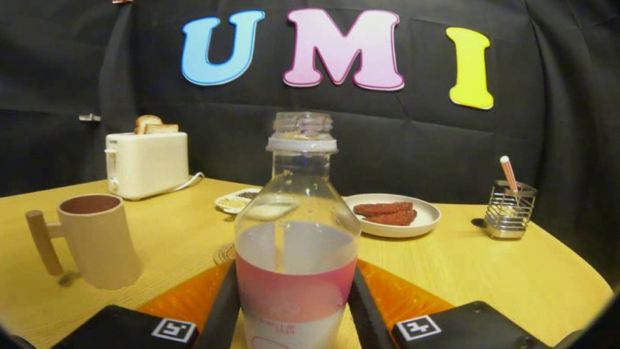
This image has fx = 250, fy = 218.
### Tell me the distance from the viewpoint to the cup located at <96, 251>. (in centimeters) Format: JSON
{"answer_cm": 16.1}

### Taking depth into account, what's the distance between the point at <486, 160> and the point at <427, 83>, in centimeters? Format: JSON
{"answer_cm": 30.9}

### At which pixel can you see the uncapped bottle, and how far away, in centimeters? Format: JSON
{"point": [297, 257], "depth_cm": 9.8}

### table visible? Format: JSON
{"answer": true}

